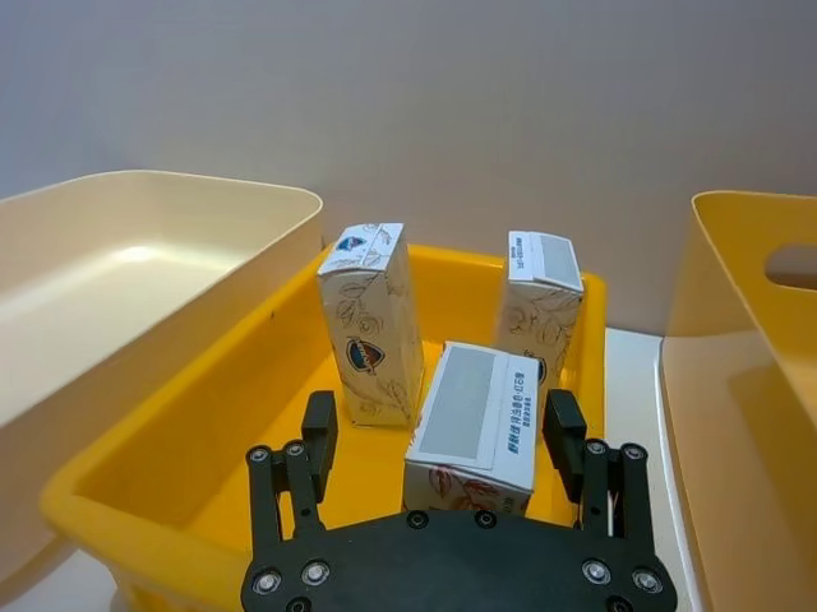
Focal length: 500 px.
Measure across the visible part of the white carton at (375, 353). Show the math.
Physical size ≈ 11.1 cm
Edges: (356, 225), (386, 424)
Size in pixels = sqrt((386 - 356)^2 + (424 - 225)^2) = 201 px
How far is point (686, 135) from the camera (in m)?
0.313
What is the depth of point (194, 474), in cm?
22.7
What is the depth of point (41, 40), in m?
0.443
